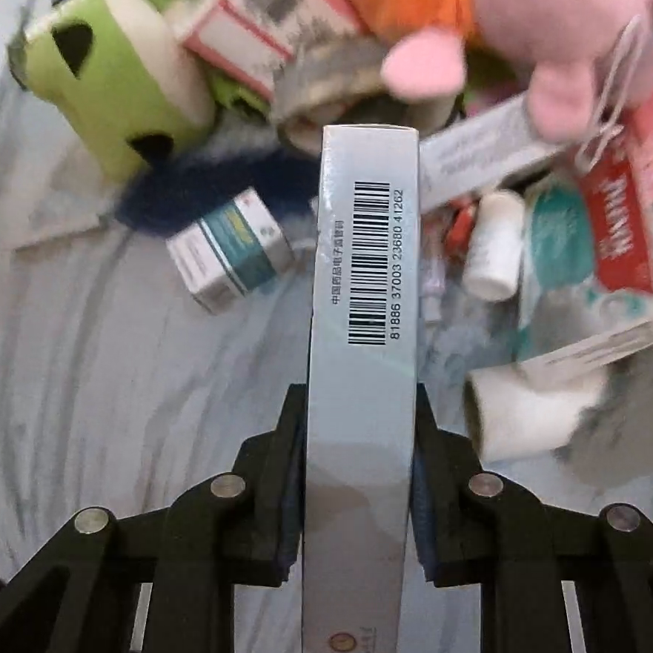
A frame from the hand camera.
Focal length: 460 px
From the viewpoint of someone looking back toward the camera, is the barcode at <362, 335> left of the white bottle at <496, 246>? No
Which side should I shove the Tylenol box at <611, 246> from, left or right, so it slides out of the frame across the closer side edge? Left
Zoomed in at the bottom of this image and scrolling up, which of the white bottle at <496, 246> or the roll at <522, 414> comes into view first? The roll
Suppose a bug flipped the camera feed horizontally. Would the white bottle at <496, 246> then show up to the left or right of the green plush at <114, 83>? Left
